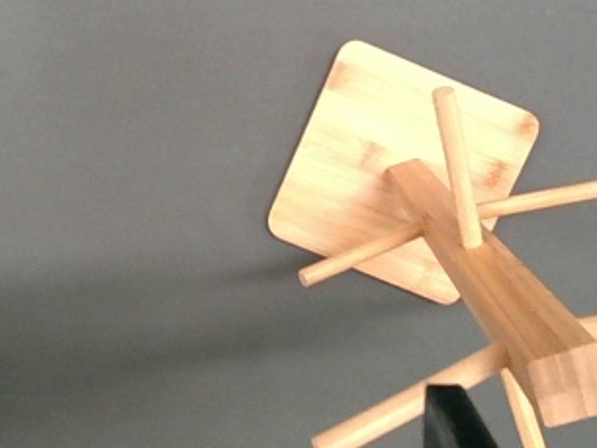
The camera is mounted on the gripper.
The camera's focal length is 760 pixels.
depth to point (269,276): 0.601 metres
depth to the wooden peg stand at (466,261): 0.359 metres
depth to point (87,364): 0.614 metres
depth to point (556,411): 0.264 metres
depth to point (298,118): 0.571 metres
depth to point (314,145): 0.566 metres
